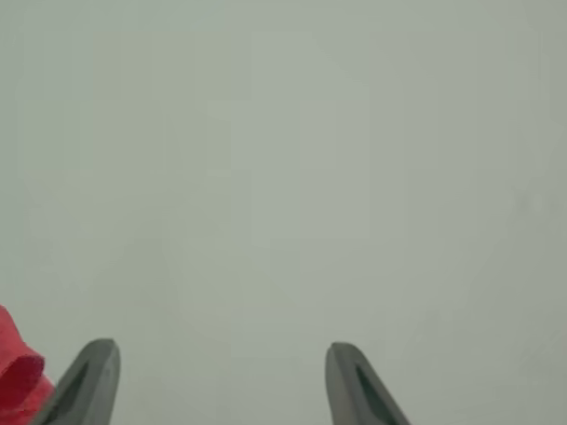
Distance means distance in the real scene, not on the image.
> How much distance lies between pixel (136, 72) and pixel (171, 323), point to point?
28.6 centimetres
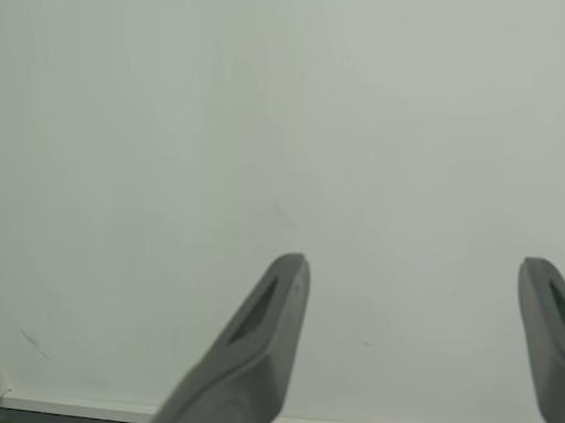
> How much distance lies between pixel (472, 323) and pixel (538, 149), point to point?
21.2 centimetres
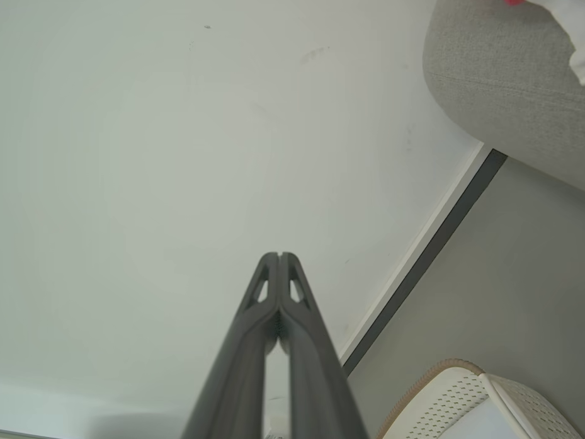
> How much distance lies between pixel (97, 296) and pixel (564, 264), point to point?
89.9 centimetres
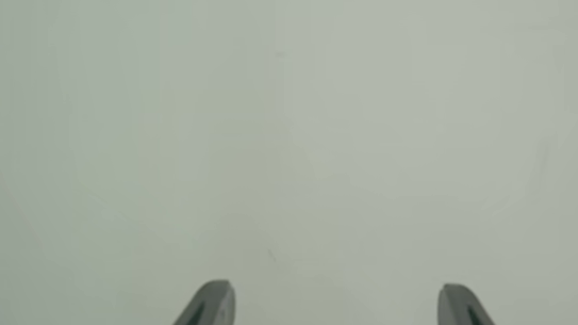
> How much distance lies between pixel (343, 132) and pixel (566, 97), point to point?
22.8 centimetres
